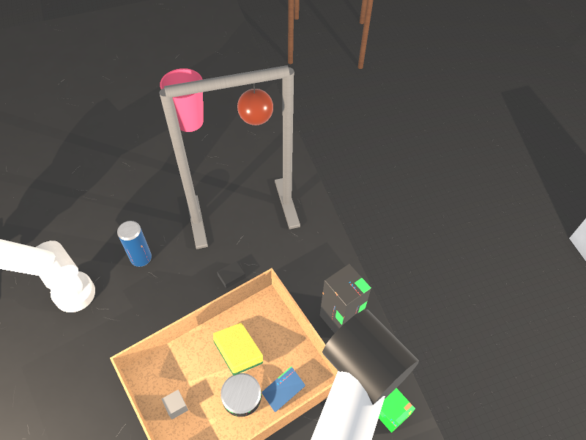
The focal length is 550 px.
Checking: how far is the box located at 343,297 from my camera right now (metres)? I'd estimate 1.12 m.
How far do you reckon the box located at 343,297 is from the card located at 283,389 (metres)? About 0.25 m, straight-line.
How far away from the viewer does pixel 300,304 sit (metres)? Its depth is about 1.31 m.
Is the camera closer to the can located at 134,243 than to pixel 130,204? yes
